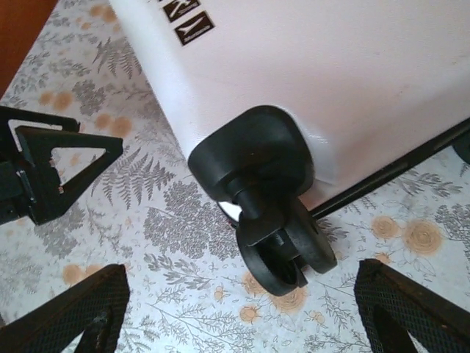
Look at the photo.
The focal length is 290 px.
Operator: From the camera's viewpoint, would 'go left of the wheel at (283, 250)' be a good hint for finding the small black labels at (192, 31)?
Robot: yes
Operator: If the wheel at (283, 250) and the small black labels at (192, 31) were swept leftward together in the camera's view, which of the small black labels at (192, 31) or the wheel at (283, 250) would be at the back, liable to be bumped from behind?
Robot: the wheel
